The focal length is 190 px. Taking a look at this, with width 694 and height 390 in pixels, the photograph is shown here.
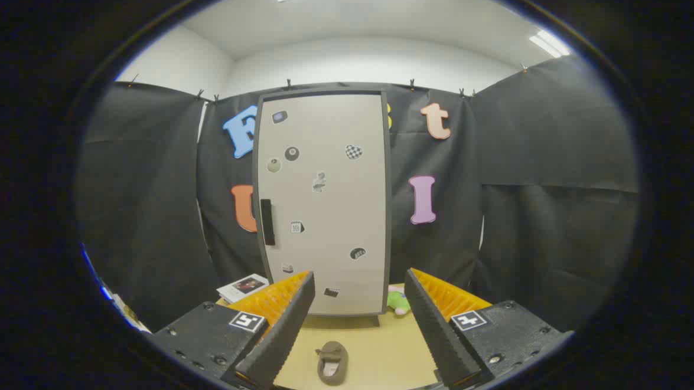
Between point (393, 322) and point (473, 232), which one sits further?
point (473, 232)

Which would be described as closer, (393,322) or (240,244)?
(393,322)

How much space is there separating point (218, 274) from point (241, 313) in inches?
51.66

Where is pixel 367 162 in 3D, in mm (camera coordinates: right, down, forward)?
(55, -101, 508)

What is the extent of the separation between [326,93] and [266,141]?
24.8 centimetres

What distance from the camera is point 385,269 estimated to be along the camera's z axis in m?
0.528

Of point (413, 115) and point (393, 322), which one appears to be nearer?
point (393, 322)

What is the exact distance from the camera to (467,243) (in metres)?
1.025

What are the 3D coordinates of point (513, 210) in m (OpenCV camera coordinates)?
(0.923, 0.092, 0.745)

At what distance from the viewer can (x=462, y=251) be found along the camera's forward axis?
1033 mm

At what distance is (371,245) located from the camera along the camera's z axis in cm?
52.3

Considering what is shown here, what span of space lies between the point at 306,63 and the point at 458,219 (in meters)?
1.637

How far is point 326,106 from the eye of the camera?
0.503 m

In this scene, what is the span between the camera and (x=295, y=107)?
505 mm

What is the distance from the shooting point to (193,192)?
883 millimetres

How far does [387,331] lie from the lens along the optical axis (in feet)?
1.734

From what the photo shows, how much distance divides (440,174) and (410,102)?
564 millimetres

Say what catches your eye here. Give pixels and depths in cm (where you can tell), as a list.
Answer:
- shoe cabinet (326, 209): 51.8 cm
- table (396, 350)
- booklet (243, 287): 66.0 cm
- dark vertical handle (267, 221): 51.6 cm
